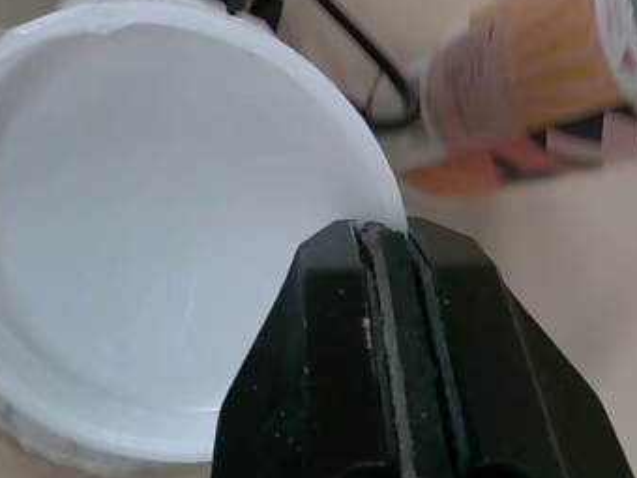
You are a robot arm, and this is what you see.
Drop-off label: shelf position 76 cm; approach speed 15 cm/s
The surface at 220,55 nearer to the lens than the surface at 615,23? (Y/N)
Y
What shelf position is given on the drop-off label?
76 cm
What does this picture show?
A black gripper is at the edge of a round white lid-like object, with a blurry orange and white object and a black cable or rod nearby.
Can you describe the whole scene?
A round white object that looks like a plastic lid fills much of the left side, and closed black gripper jaws reach up from the bottom over its edge. At the upper right is a blurry object with orange, white and dark patches. A bent black cable or rod runs near the top, and the surface underneath is beige.
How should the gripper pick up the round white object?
Pinch it gently by its rim and lift it slowly.
